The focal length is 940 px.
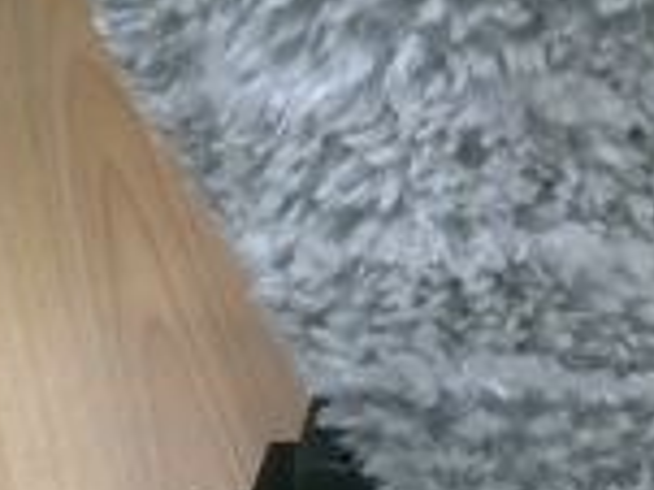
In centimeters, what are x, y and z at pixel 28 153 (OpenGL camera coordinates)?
(-8.3, 2.5, -28.2)

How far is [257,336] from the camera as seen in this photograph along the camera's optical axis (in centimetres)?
23.7

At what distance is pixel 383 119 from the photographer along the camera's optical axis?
0.249 feet

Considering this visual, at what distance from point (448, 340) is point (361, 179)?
15 mm

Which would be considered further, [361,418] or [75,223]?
[75,223]

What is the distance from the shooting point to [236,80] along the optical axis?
8.1 cm

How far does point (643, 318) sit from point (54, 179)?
0.749 ft

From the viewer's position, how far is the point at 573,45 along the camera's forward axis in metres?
0.08

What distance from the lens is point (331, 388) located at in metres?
0.08

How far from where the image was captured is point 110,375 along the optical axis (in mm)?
246

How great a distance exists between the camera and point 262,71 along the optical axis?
80 mm

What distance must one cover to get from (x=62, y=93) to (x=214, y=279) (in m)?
0.08

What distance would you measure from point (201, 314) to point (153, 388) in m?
0.02

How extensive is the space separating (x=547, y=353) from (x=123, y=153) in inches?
8.46

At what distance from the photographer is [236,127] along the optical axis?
0.08 m

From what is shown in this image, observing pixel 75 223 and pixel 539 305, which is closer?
pixel 539 305

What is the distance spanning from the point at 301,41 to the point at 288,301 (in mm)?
21

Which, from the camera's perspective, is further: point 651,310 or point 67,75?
point 67,75

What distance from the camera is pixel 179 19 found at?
0.274 ft

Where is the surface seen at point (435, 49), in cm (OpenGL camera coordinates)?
(0.9, 1.5, -7.5)

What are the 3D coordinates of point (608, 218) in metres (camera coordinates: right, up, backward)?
(0.023, 0.002, -0.074)
